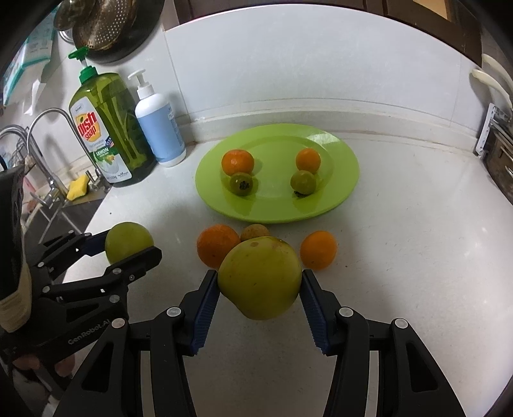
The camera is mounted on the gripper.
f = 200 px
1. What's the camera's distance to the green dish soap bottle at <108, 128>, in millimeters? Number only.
221
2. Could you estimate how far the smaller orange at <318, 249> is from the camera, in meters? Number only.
0.157
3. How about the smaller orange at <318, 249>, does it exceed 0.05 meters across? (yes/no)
no
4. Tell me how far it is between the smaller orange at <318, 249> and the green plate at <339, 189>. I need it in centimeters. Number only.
8.7
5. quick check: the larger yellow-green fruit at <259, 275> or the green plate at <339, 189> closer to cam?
larger yellow-green fruit
